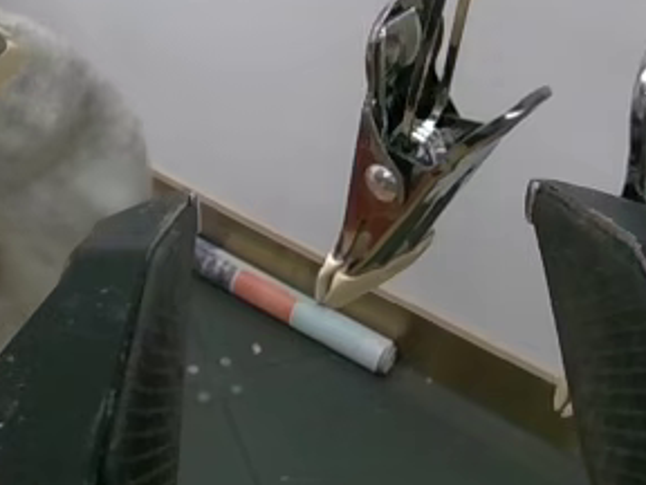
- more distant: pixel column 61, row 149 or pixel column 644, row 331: pixel column 61, row 149
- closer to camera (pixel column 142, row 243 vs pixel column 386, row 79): pixel column 142, row 243
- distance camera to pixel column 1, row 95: 204 mm
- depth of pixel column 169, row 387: 82 mm
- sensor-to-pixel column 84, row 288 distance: 77 mm
